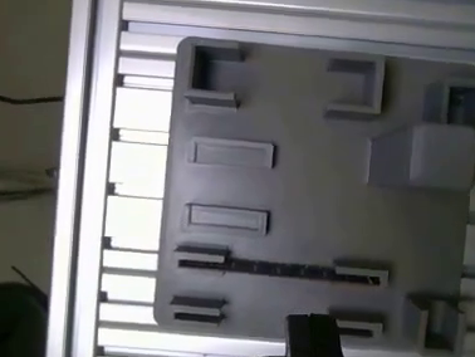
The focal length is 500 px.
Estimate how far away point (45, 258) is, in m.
1.16
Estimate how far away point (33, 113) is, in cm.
115.6
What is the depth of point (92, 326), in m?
0.36
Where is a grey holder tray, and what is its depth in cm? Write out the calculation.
Pixel: (321, 176)
Edges: (166, 182), (467, 211)
Size in pixels = √((467 − 166)² + (211 − 182)²) = 302 px
Actual size ≈ 21.5 cm
Distance = focal length × actual size ÷ size in pixels = 500 × 21.5 ÷ 302 = 35.6 cm
